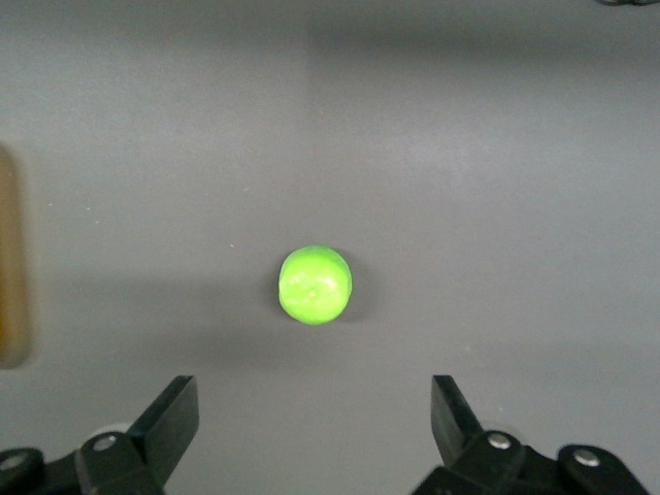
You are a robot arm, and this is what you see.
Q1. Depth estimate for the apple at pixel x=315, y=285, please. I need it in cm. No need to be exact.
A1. 38 cm.

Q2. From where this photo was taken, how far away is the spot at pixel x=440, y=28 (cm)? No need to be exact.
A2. 41 cm.

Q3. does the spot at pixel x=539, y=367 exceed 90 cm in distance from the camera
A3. No.

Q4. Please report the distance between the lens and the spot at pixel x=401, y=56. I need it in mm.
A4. 411 mm.

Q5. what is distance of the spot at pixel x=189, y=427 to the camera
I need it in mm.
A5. 143 mm.

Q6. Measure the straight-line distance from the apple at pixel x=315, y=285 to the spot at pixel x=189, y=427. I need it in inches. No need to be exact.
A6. 10 in.

